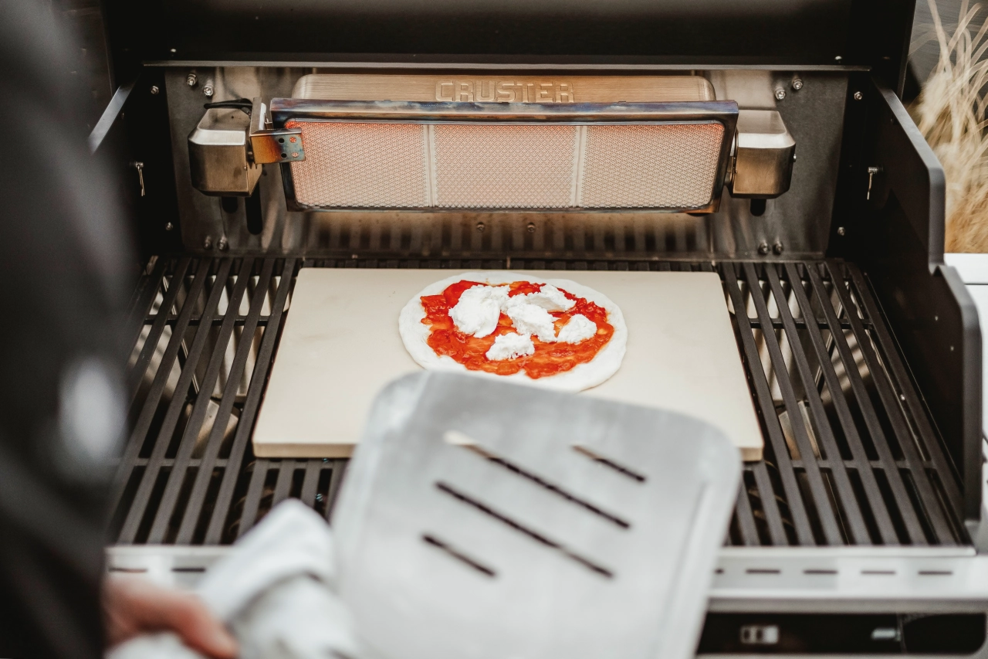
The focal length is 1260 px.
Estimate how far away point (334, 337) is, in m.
1.188
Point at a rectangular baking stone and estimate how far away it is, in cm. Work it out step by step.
Location: (377, 355)
Endpoints: (274, 363), (736, 348)
Size in the image = √((736 - 274)² + (363 - 348)²) = 462 px
True size ≈ 43.0 cm
Distance from the camera = focal length × true size / size in the image = 1260 × 43.0 / 462 = 117.3 cm
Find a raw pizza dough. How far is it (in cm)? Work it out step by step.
Location: (553, 381)
Endpoints: (398, 320), (624, 348)
Size in the image = √((624 - 398)² + (348 - 320)²) = 228 px
True size ≈ 21.0 cm
Distance from the camera = focal length × true size / size in the image = 1260 × 21.0 / 228 = 116.1 cm
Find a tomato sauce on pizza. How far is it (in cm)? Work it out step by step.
Location: (528, 363)
Endpoints: (423, 321), (607, 341)
Size in the image = √((607 - 423)² + (341 - 321)²) = 185 px
True size ≈ 17.2 cm
Distance from the camera = focal length × true size / size in the image = 1260 × 17.2 / 185 = 117.1 cm
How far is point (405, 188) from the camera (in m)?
1.198
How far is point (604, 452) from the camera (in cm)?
90.6
